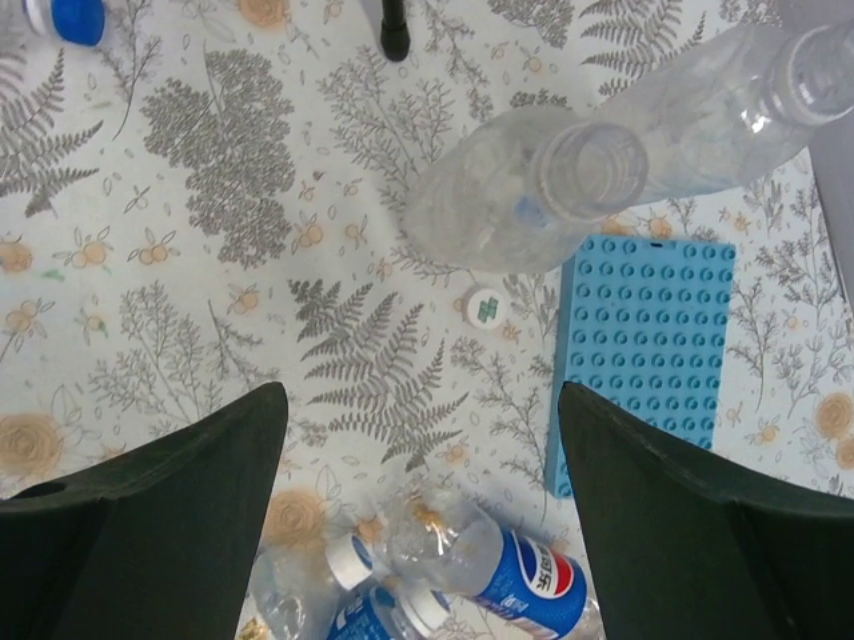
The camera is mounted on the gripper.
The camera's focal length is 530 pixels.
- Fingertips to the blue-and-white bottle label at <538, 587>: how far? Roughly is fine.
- About 253 millimetres from the blue-and-white bottle label at <538, 587>.
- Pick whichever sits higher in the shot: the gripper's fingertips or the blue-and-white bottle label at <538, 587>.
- The gripper's fingertips are higher in the shot.
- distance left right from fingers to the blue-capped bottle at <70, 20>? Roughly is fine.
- That's 181 millimetres left.
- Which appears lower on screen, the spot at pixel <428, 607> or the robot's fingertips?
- In the photo, the spot at pixel <428, 607> appears lower than the robot's fingertips.
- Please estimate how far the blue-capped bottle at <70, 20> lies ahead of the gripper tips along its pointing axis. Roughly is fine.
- 206 millimetres in the pointing direction.
